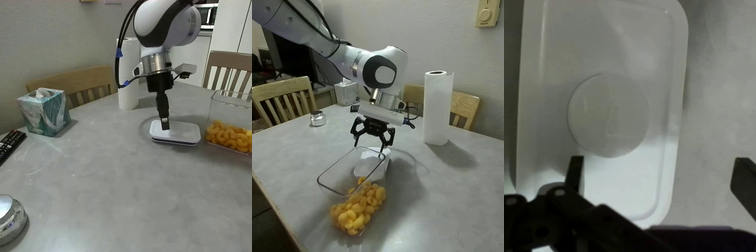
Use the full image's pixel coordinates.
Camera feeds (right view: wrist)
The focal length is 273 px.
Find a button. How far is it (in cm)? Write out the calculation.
Pixel: (609, 115)
Endpoints: (604, 157), (611, 74)
Apparent size = sqrt((611 - 604)^2 + (157 - 74)^2) = 83 px
Physical size: about 5.3 cm
Distance from the camera = focal length * physical size / apparent size = 273 * 5.3 / 83 = 17.4 cm
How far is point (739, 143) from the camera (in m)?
0.25
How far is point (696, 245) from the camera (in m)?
0.09
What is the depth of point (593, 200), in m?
0.18
